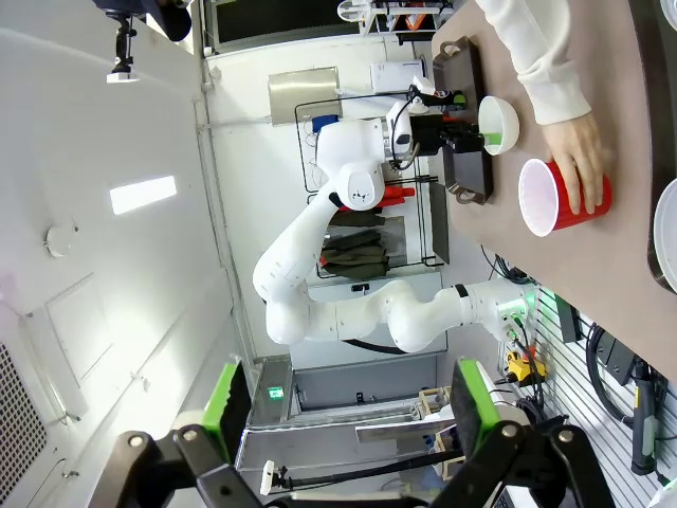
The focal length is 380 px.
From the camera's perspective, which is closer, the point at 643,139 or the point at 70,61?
the point at 643,139

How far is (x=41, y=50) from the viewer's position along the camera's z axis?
1.29 metres

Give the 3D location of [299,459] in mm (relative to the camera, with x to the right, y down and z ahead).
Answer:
(-425, 2141, 3748)

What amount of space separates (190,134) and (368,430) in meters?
3.20

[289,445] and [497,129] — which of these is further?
[289,445]

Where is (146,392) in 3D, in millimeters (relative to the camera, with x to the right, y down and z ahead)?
(-1243, 840, 2156)

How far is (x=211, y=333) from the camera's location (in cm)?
339.3

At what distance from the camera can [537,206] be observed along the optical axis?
47.6 cm

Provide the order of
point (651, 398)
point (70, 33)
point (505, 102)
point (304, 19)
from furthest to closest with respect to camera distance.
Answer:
1. point (304, 19)
2. point (70, 33)
3. point (505, 102)
4. point (651, 398)

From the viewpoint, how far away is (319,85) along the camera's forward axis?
10.932 feet

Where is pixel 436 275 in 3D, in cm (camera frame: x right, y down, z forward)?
(108.1, 15.5, 416.8)

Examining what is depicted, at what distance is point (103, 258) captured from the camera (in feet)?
6.30

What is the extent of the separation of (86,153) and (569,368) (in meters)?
2.40

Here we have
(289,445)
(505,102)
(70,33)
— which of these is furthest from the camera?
(289,445)

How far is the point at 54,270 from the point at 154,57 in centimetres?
201.7

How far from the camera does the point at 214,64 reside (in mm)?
3351

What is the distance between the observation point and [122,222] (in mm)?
2152

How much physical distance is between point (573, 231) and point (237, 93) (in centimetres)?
359.7

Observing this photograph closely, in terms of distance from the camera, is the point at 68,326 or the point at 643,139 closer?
the point at 643,139

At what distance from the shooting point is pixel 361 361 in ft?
15.13

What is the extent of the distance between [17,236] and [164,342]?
1.45m

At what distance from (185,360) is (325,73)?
110.65 inches

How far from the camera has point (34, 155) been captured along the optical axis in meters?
1.35
